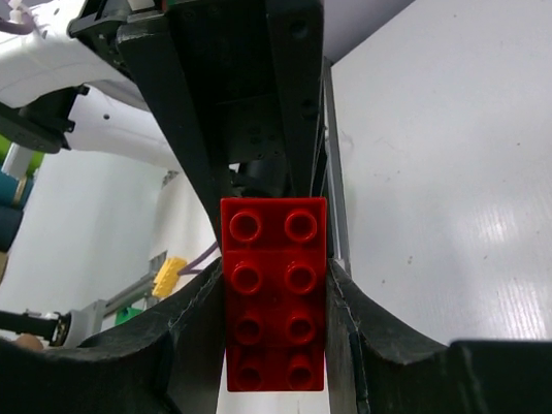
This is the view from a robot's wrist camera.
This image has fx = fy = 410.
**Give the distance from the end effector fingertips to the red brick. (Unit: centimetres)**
2.6 cm

